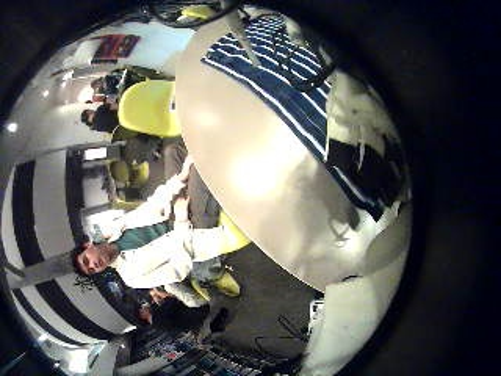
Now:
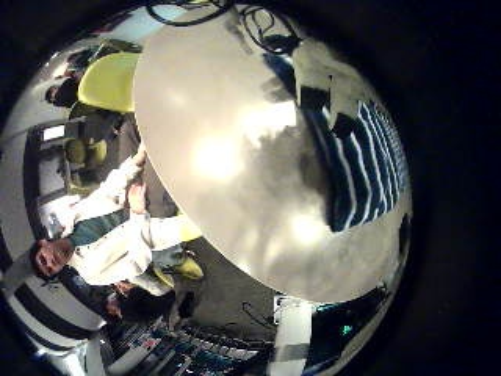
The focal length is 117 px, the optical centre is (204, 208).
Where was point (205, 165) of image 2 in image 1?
[248, 177]
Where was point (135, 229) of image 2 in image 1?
[179, 238]
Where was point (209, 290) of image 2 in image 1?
[243, 309]
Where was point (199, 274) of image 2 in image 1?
[236, 292]
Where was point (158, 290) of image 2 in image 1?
[193, 302]
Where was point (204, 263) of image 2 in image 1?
[241, 281]
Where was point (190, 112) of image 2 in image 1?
[231, 137]
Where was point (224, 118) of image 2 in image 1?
[258, 140]
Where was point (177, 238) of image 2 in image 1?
[217, 251]
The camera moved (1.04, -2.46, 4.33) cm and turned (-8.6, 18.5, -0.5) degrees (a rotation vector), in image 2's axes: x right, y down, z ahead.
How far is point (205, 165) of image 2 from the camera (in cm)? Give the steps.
In image 1: (248, 177)
Lens distortion: small
Without the rotation = (248, 177) rotated by (8.6, -18.5, 0.5) degrees = (210, 160)
Disparity in x = 210 - 205 = 5 px, too small to triangulate
Estimated depth: about 14.4 cm
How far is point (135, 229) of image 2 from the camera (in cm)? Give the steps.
In image 1: (179, 238)
Lens distortion: too large to triangulate
Estimated depth: about 47.8 cm
